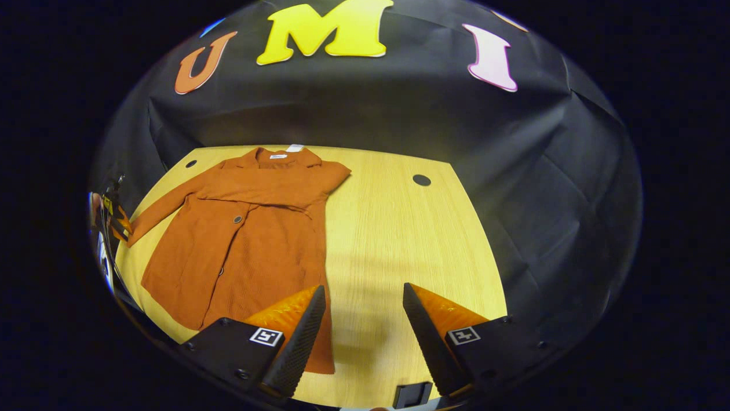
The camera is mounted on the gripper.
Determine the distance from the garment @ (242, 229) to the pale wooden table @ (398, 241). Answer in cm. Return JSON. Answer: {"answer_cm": 30.7}
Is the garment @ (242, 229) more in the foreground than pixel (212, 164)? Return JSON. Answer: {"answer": true}
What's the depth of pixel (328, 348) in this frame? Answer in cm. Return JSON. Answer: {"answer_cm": 18.0}
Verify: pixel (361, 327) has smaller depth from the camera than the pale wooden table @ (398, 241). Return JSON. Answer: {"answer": true}
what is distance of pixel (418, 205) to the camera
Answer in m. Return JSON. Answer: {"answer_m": 0.435}
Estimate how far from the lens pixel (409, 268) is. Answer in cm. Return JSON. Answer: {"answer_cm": 30.4}
